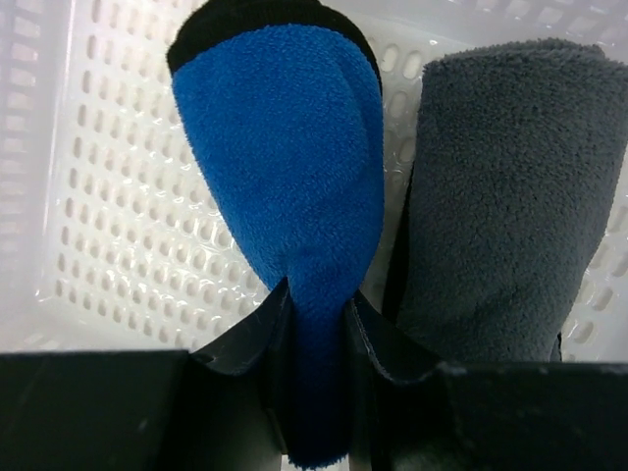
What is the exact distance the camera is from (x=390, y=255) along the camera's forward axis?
16.5 centimetres

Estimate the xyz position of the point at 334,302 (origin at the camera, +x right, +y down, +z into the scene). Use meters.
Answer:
(0.004, 0.019, 0.118)

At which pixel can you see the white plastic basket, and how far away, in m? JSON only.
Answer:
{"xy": [119, 196], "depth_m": 0.186}

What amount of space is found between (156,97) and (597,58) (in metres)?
0.164

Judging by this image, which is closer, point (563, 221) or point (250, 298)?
point (563, 221)

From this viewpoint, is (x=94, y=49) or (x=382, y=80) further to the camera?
(x=94, y=49)

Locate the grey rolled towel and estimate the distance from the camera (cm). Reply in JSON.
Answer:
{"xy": [510, 177], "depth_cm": 10.7}

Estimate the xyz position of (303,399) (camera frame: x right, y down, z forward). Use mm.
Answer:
(-5, 46, 112)

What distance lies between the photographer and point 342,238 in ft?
0.393

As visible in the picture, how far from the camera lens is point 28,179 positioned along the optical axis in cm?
19.0

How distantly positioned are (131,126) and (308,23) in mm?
102

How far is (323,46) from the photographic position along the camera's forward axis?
0.395ft

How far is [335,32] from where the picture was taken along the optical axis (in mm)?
122

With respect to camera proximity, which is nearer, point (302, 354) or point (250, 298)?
point (302, 354)

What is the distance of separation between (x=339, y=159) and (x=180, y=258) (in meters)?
0.106

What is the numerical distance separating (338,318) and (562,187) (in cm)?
7.3

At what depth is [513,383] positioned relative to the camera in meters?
0.032

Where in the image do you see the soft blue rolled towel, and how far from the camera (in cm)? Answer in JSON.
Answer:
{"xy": [286, 158], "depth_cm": 12.1}

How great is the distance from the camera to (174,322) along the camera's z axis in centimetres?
19.7

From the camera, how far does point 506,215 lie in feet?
0.357
